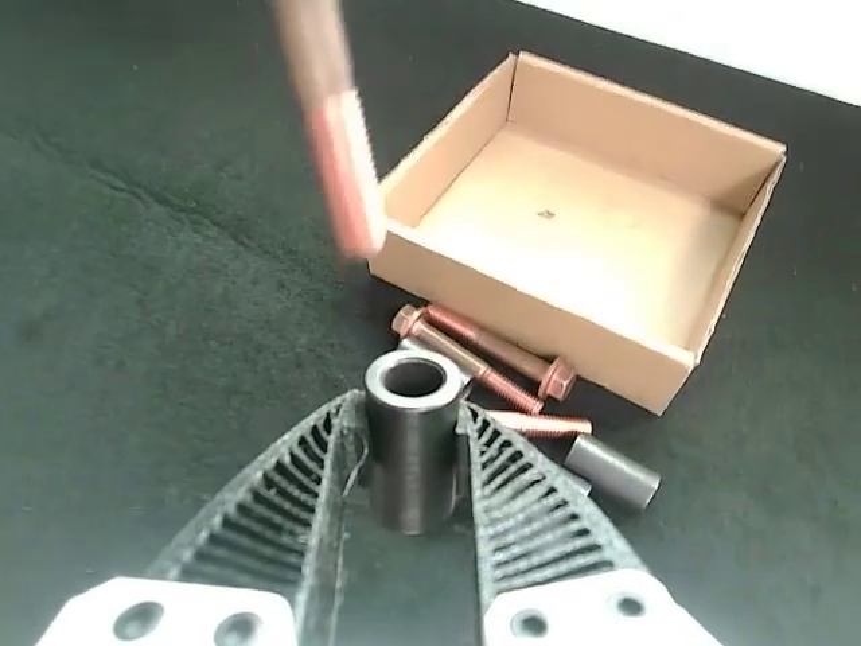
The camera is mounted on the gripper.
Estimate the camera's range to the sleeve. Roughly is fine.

23cm.

